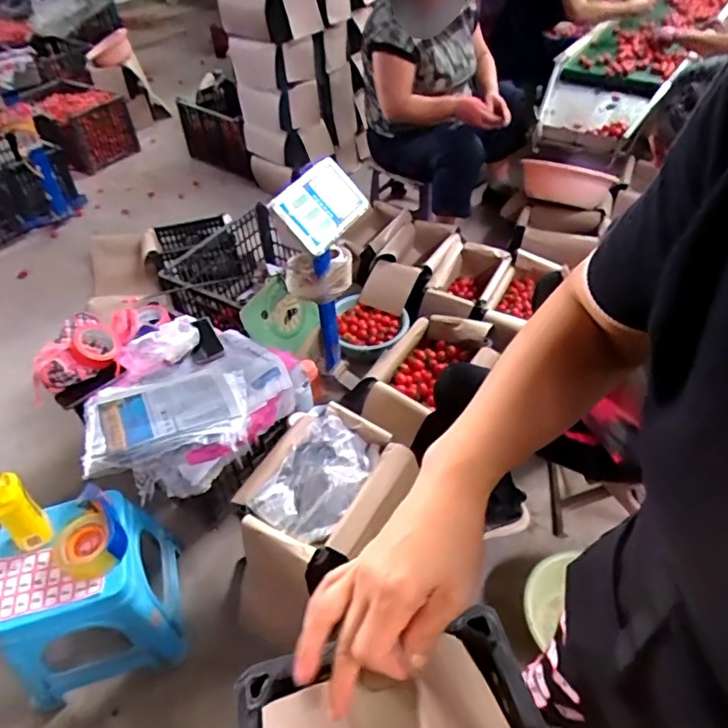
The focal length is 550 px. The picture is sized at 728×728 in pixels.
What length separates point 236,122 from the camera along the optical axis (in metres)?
2.469

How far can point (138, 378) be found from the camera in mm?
1298

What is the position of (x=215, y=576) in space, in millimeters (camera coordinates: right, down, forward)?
(-341, 485, 1247)

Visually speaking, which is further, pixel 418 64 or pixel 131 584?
pixel 418 64

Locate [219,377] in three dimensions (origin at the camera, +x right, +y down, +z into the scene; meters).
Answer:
(-0.334, 0.031, 1.261)

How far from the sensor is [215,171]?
93.07 inches

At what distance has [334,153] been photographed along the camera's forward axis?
97.41 inches

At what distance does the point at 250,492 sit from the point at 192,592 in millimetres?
327

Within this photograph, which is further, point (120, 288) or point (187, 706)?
point (120, 288)

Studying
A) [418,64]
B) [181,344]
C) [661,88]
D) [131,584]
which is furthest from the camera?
[661,88]

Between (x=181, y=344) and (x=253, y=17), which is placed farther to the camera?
(x=253, y=17)

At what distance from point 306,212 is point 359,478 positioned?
1.869 ft

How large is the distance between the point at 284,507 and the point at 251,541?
0.307 feet

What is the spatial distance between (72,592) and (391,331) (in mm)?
1092

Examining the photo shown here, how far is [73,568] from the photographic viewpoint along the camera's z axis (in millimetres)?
954

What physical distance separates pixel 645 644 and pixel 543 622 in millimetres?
904

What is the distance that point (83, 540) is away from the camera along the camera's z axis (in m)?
1.005

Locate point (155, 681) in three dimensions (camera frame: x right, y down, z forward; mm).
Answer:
(-424, 645, 1108)

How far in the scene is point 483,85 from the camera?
6.685 ft

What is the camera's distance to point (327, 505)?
1048 millimetres

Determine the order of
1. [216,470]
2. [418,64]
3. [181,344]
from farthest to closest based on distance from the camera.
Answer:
[418,64]
[181,344]
[216,470]

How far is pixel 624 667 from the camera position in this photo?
420 millimetres

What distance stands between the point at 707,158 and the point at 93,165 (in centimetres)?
279.3
